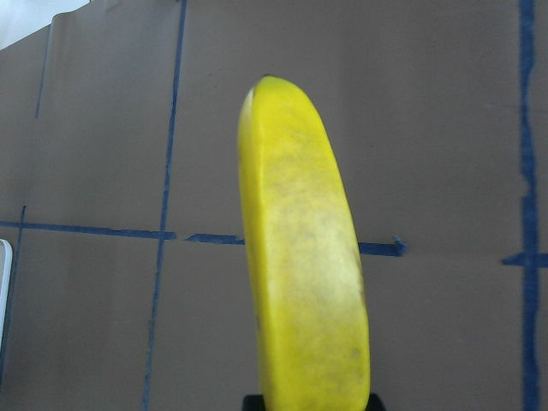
Question: Need the closer of the surface at (x=413, y=350) and the surface at (x=171, y=381) to the camera.
Answer: Weighing the surface at (x=413, y=350) against the surface at (x=171, y=381) for camera distance, the nearer is the surface at (x=413, y=350).

Question: From where this photo was taken, how far away is the surface at (x=233, y=276) in inches?
Answer: From where the picture was taken, the surface at (x=233, y=276) is about 16.9 inches away.

Question: How much distance separates the camera from the surface at (x=205, y=310) in inches?
Answer: From the lens, the surface at (x=205, y=310) is about 17.6 inches away.

